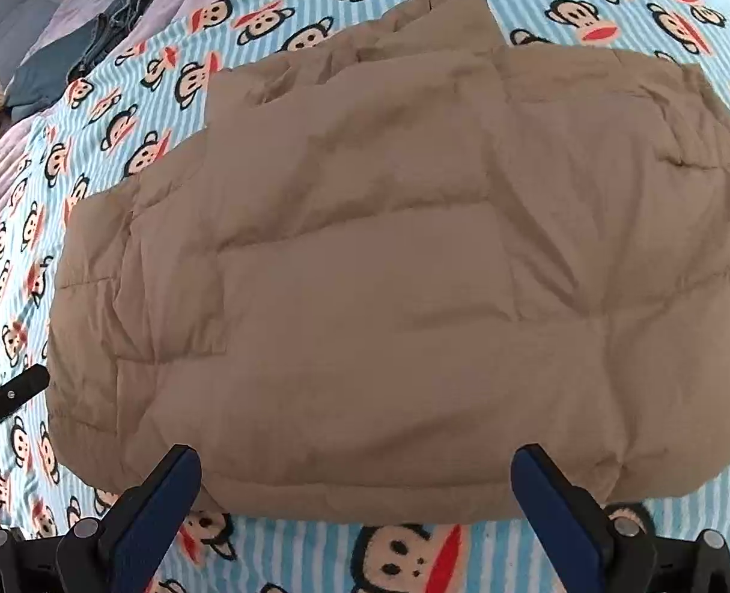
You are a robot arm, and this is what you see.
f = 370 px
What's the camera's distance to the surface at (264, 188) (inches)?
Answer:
Roughly 7.1 inches
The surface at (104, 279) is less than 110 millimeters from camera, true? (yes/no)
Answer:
No
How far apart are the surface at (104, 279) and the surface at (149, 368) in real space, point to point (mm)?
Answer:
Roughly 87 millimeters
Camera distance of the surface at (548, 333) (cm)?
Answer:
Roughly 14.2 centimeters
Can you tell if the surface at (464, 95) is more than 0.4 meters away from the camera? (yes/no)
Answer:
No
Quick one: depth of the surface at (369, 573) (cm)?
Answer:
Roughly 17.7 centimeters
